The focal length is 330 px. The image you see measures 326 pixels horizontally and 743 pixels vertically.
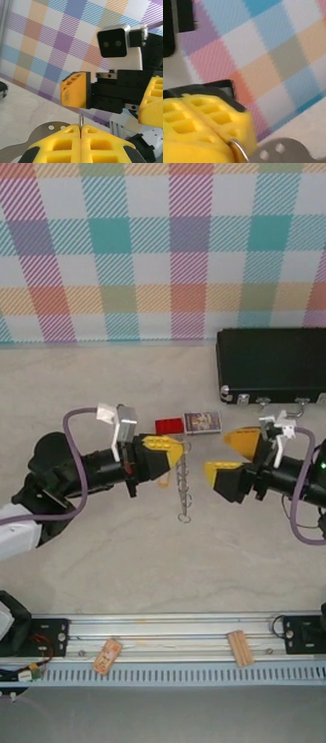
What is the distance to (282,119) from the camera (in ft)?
2.821

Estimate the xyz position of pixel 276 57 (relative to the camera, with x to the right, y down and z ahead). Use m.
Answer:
(0.080, -0.058, 0.828)

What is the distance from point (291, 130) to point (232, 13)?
30.0 cm

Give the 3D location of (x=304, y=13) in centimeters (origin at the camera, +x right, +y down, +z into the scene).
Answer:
(15.1, -16.6, 83.7)

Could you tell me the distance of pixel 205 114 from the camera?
0.526 ft

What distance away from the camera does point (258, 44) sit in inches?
31.75

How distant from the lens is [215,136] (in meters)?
0.140

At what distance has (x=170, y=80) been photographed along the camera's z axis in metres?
0.208

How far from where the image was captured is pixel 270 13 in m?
0.806

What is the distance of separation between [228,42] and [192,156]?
0.656 metres

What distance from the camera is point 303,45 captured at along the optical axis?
84.9cm

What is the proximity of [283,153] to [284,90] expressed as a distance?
0.720 meters

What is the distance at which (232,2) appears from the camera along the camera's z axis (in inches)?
30.35

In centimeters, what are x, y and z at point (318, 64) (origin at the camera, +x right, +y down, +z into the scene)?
(19.9, -4.6, 87.5)

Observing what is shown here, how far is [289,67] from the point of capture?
845 mm

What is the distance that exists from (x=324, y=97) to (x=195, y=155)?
726mm

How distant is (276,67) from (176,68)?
0.635 m

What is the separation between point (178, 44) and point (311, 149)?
0.505 m
